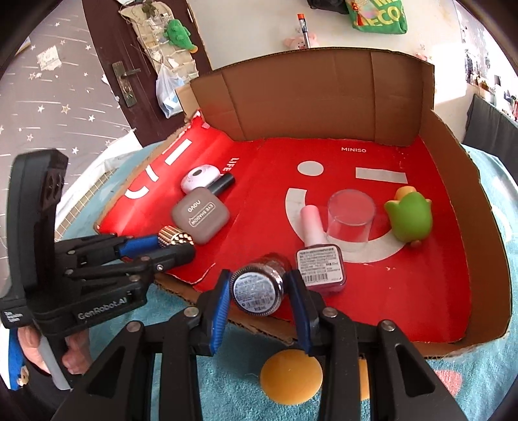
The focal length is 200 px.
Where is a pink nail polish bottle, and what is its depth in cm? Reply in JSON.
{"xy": [319, 262], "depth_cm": 13.0}
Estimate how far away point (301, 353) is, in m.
0.10
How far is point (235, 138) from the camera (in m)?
0.33
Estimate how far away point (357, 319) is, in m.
0.12
